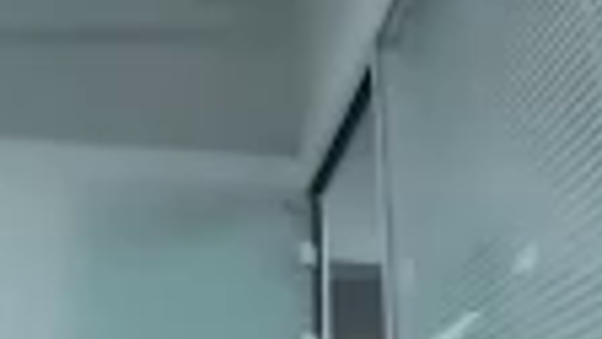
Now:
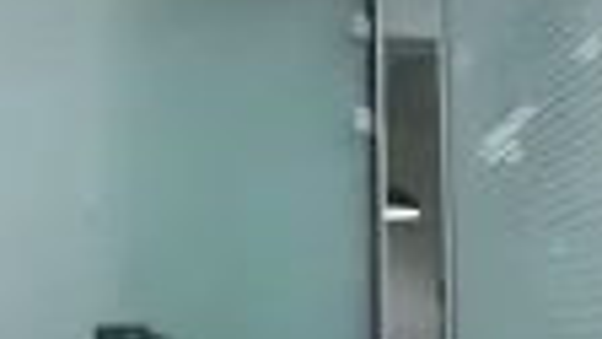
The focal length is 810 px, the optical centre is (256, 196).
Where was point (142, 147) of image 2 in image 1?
out of view
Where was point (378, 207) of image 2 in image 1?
out of view
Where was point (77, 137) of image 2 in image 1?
out of view
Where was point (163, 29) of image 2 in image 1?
[118, 254]
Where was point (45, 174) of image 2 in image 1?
out of view
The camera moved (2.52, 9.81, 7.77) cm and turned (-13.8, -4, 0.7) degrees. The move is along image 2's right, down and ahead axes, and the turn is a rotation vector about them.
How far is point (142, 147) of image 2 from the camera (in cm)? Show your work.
In image 1: out of view, so can't triangulate
Depth by eye ≈ 264.2 cm
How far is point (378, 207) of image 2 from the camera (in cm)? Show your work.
In image 1: out of view, so can't triangulate
Depth by eye ≈ 265.2 cm
